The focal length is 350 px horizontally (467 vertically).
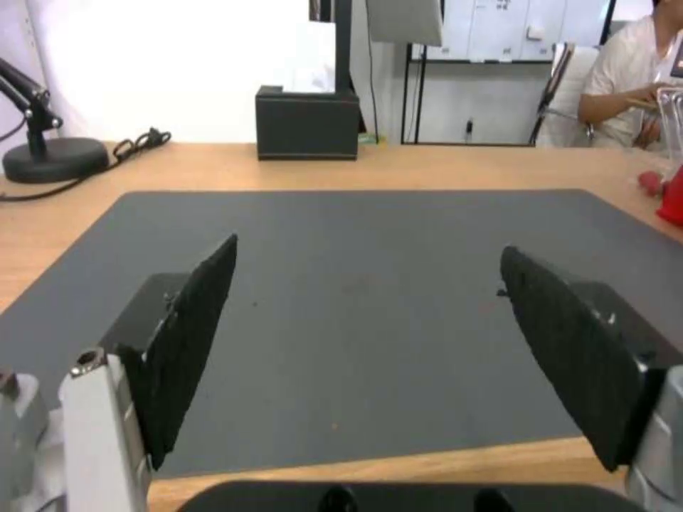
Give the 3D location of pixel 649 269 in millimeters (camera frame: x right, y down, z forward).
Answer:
(382, 11, 423)

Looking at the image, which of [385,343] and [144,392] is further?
[385,343]

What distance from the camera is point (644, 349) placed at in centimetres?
7.8

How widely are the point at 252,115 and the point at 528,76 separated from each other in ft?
10.43

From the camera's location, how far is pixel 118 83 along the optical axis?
2.464 ft

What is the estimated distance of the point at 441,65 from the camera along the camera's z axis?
3.00 m

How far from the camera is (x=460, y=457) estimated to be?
24.1 centimetres

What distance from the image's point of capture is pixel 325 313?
0.35 meters

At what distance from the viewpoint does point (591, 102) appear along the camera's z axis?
1.78 m

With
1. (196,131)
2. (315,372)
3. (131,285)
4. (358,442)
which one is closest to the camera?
(358,442)

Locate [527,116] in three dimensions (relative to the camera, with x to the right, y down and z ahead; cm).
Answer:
(176.8, -101.5, 325.7)

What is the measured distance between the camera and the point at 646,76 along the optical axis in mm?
1772

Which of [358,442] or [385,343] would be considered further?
[385,343]

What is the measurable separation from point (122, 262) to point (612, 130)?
221.6 centimetres

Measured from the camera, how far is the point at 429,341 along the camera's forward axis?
1.062 ft

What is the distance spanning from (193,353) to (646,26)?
8.220ft

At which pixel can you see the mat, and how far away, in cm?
[356,341], 31.9 cm

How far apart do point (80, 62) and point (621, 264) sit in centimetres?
101.7
